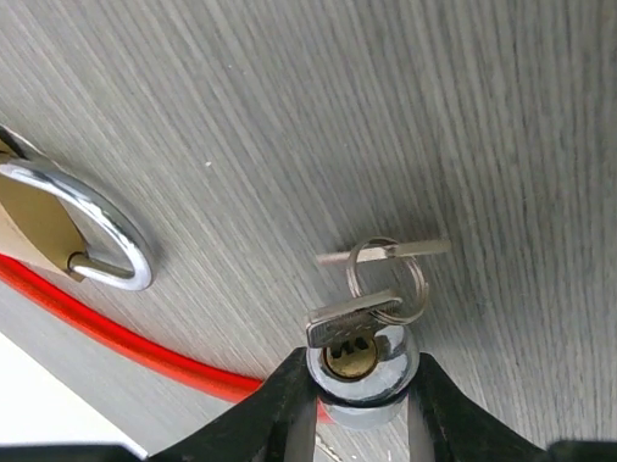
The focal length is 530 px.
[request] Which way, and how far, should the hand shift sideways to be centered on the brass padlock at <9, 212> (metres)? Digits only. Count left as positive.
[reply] 0.121
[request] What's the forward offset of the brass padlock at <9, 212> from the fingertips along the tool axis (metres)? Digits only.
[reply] 0.054
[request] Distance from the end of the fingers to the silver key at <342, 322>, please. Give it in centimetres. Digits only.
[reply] 2.8
